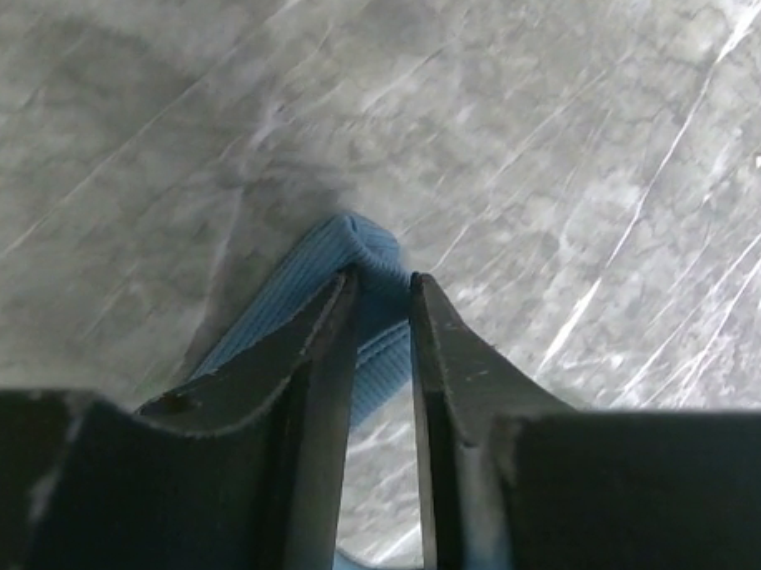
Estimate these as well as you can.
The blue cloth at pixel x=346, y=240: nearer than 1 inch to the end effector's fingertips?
Yes.

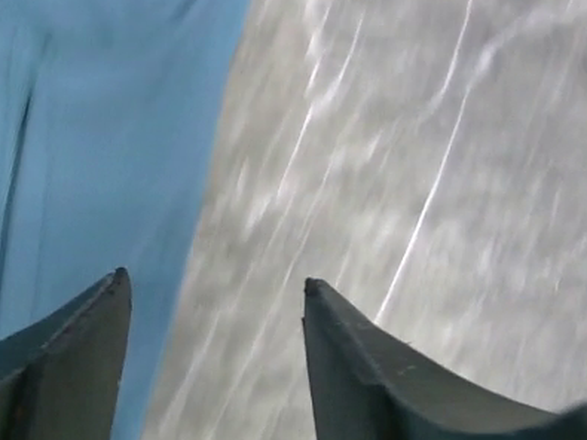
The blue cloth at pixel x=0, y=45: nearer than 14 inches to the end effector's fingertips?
Yes.

